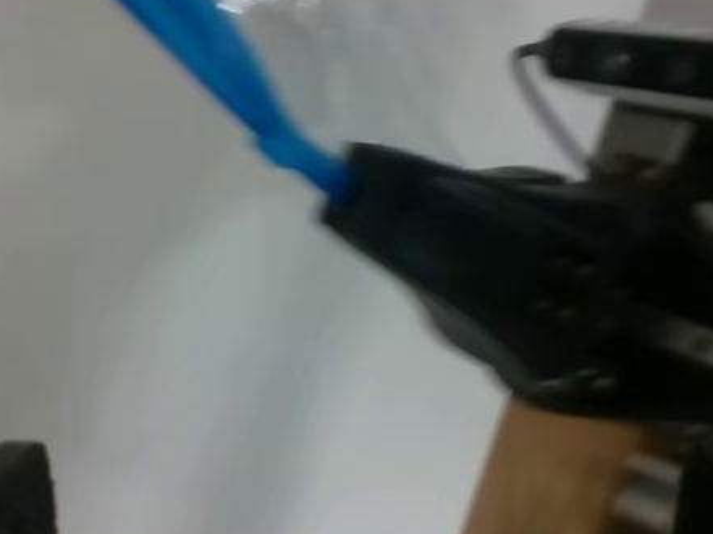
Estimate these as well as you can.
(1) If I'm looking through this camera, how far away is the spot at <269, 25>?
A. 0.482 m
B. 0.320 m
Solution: B.
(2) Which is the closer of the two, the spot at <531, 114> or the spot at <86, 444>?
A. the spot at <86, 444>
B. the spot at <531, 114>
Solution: A.
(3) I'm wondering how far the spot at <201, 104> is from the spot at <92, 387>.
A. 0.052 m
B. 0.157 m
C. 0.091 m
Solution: C.
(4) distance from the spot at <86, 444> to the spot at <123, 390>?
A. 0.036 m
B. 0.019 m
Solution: B.
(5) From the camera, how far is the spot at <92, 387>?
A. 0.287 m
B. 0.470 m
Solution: A.
